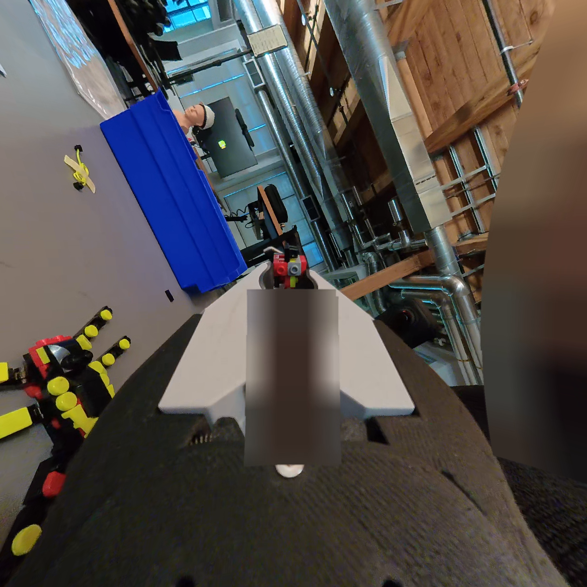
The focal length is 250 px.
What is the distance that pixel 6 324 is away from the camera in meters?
0.122

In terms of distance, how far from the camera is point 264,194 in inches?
66.72

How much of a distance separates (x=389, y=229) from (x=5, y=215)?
172.78 inches

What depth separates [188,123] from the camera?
7.678 ft

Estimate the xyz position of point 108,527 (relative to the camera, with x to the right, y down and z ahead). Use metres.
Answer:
(-0.031, 0.040, 0.042)

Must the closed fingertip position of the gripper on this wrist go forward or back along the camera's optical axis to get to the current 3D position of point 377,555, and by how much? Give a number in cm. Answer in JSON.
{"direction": "back", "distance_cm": 11.4}

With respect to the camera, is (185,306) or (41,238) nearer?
(41,238)

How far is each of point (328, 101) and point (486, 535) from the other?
579.7 centimetres

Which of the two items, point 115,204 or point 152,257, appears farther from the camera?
point 152,257

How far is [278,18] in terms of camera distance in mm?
4040

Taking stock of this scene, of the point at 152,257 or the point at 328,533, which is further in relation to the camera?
the point at 152,257

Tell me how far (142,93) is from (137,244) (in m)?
2.565

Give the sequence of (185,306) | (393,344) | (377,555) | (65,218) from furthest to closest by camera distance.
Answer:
(185,306) > (65,218) > (393,344) > (377,555)

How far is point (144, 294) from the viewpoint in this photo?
269 mm

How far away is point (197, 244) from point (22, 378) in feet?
0.969

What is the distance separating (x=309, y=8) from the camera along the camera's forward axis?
3787mm

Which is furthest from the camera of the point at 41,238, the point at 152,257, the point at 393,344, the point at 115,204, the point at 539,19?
the point at 539,19

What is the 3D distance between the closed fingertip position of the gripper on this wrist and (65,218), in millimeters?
196

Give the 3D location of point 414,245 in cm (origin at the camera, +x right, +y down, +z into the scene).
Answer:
(150.3, -59.8, 306.1)

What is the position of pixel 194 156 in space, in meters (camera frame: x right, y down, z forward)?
(-0.217, -0.299, 0.540)

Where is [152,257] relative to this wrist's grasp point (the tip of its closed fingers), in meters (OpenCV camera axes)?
(-0.193, -0.035, 0.184)

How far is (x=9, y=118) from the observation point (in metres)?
0.187

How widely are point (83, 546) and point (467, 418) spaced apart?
0.081m

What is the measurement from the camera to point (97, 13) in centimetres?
162.0

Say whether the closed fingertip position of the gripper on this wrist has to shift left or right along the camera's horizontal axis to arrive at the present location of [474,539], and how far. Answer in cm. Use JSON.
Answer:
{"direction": "right", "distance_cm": 3.0}

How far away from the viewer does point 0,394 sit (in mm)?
107

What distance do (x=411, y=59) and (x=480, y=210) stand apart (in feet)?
6.368
